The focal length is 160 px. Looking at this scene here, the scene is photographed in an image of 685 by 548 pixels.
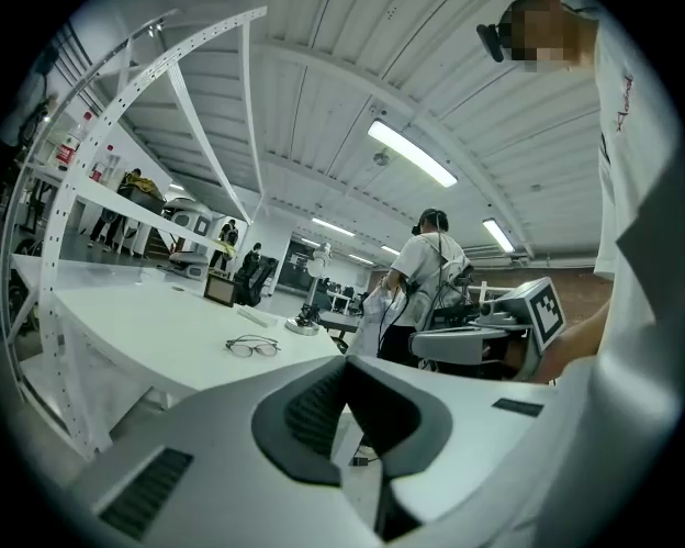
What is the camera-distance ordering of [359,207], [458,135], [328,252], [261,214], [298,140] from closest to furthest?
[328,252] < [458,135] < [298,140] < [359,207] < [261,214]

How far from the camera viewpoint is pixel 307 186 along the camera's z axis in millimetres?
3229

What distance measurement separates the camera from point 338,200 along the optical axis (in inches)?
139.05

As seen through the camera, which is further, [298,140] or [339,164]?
[339,164]

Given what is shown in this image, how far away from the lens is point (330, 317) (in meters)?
1.650

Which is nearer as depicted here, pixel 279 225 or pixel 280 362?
pixel 280 362

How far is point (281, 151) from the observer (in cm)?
235.0

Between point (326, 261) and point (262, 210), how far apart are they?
4.527 metres

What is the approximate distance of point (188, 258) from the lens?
1.251 meters

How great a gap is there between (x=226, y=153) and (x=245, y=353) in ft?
5.712

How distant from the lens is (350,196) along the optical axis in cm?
298.4

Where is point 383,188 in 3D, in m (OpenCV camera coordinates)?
(0.748, -1.557, 2.761)

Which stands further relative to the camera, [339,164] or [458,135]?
[339,164]

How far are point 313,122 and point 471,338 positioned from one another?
2622 millimetres

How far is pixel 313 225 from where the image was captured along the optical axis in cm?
448.9

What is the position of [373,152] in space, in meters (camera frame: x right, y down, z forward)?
(0.441, -1.718, 1.998)

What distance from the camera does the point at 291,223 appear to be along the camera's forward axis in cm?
435.6

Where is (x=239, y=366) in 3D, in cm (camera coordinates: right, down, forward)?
(-21.2, 19.2, 28.8)

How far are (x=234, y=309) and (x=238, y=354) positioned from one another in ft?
1.225

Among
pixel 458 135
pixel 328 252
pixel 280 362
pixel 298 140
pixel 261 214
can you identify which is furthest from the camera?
pixel 261 214

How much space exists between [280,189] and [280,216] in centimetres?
85.4

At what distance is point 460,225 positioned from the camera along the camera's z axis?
9.900 feet

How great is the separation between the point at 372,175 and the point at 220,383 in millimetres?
3008
